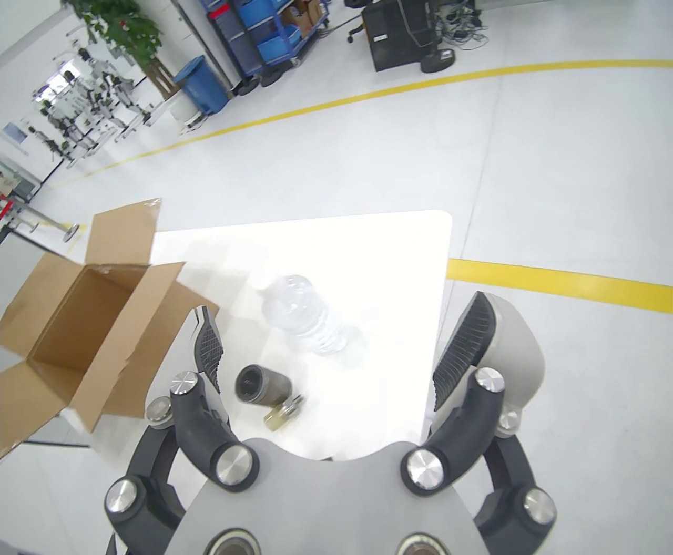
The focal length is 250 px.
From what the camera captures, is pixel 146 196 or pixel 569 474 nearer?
pixel 569 474

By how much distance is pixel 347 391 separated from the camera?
13.81 inches

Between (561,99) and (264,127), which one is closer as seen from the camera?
(561,99)

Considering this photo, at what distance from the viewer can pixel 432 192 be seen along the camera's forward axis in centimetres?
126.7

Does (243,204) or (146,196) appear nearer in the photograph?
(243,204)

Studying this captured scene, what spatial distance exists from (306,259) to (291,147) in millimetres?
1829

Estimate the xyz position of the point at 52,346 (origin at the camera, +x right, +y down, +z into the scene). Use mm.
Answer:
(-582, 127, 509)

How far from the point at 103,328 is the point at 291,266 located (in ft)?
1.576

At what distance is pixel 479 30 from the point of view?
6.153 feet

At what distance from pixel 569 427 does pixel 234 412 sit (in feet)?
2.821

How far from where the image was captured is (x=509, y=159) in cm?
118.0

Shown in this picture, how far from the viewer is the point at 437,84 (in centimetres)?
170.2

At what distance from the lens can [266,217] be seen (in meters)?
1.655

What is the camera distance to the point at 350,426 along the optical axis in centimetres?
32.8

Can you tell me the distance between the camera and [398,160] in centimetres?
148.6

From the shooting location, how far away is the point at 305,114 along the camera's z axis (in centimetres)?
218.7

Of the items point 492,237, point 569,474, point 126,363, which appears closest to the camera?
point 126,363

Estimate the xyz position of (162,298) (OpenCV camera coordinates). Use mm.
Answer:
(-227, 20, 343)

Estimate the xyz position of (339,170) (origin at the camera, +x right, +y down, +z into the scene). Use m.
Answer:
(0.053, -0.733, 1.650)

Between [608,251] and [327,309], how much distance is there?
3.581ft

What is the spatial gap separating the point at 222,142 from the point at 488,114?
233.9 centimetres

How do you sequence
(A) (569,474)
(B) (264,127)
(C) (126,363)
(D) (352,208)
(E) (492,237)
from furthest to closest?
1. (B) (264,127)
2. (D) (352,208)
3. (E) (492,237)
4. (A) (569,474)
5. (C) (126,363)

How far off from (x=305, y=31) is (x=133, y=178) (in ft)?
8.868
